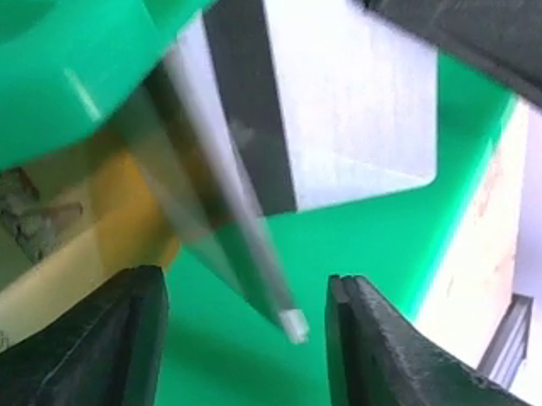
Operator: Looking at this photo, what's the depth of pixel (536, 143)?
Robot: In this image, the depth of pixel (536, 143) is roughly 0.630m.
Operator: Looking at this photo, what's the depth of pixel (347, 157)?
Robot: In this image, the depth of pixel (347, 157) is roughly 0.163m.
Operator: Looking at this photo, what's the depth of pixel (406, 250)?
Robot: In this image, the depth of pixel (406, 250) is roughly 0.170m.
